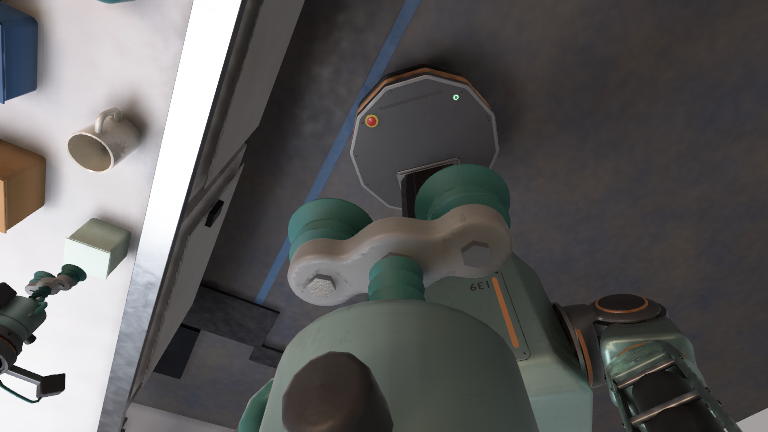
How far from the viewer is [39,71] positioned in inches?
26.75

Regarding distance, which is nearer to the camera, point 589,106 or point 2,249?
point 2,249

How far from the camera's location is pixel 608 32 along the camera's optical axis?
139.8 cm

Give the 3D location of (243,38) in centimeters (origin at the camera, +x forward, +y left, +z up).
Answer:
(83.8, 31.6, 40.0)

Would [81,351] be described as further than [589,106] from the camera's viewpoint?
No

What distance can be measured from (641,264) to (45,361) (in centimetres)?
261.6

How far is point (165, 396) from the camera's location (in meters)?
2.826

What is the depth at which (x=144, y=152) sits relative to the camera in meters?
0.765

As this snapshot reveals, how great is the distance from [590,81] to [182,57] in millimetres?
1481

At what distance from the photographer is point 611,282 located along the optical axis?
82.68 inches

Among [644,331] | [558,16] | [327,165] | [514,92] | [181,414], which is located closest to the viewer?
[644,331]

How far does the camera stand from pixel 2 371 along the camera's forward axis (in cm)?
43.6

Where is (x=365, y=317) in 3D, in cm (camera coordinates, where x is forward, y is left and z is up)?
(6.5, 0.3, -1.8)

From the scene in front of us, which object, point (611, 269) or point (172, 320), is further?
point (611, 269)

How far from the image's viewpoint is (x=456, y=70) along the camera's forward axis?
4.866 feet

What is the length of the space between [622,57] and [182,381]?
3.266 m

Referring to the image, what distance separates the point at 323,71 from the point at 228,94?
649mm

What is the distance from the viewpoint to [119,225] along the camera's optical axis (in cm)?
87.0

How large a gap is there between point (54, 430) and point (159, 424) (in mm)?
1713

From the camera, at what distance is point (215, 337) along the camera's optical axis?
2.429 metres

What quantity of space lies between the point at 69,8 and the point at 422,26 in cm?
108.9

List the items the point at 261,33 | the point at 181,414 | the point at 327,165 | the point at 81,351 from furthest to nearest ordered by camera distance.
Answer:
the point at 181,414, the point at 327,165, the point at 81,351, the point at 261,33

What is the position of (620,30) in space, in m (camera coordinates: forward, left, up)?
(1.394, -0.886, 0.695)
